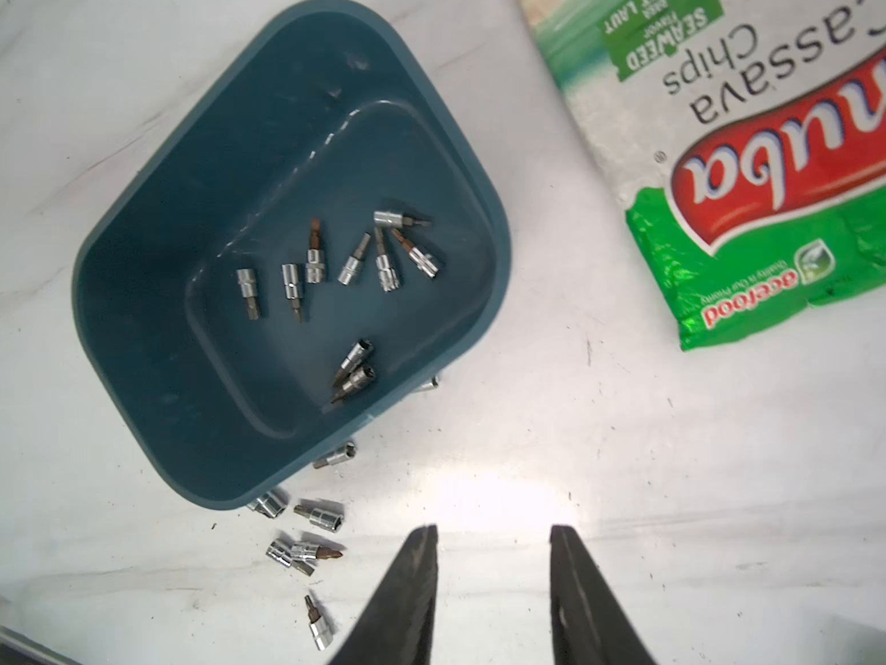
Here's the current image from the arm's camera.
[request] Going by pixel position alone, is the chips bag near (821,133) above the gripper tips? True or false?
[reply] True
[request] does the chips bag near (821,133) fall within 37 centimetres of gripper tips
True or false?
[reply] True
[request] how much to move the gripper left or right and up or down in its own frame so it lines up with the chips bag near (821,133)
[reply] Right 14.8 centimetres and up 8.4 centimetres
